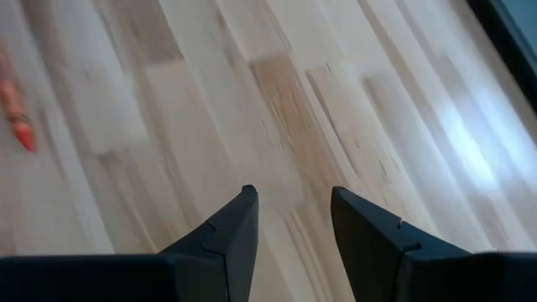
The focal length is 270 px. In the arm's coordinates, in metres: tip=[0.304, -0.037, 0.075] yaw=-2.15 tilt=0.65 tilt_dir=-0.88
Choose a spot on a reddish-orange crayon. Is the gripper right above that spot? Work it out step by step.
Reddish-orange crayon: at (13, 107)
Spot straight below the gripper: (261, 208)
Gap right in the image ≈ -0.156 m
Gap up in the image ≈ 0.057 m
Image right, in the arm's axes = (cos(yaw), sin(yaw)) = (cos(-2.15), sin(-2.15)) = (-0.547, -0.837)
Image up, in the arm's axes = (-sin(yaw), cos(yaw)) = (0.837, -0.547)
Move = gap right * image right + gap up * image up = -0.156 * (-0.547, -0.837) + 0.057 * (0.837, -0.547) = (0.133, 0.099) m
New position = tip + move = (0.304, -0.037) + (0.133, 0.099) = (0.437, 0.062) m
Distance to move = sqrt(0.133^2 + 0.099^2) = 0.166 m
Lined up (within 0.02 m)? 0.166 >= 0.02, so no
